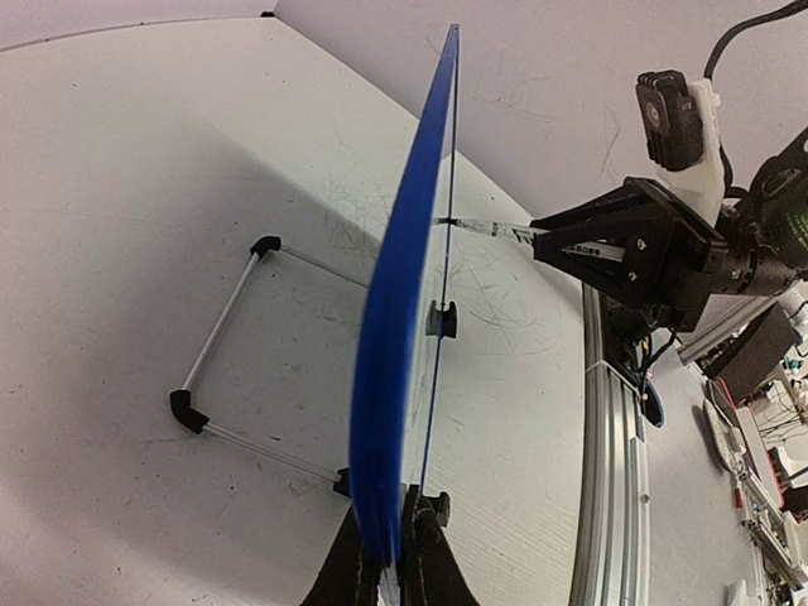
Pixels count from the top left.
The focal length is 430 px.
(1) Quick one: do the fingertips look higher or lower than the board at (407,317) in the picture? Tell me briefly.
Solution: The fingertips are lower in the picture.
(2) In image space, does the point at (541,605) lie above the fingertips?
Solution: No.
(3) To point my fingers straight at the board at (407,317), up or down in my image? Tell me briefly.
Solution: Up, in the image.
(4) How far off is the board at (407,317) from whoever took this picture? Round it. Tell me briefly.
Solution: Looks like 5 centimetres.
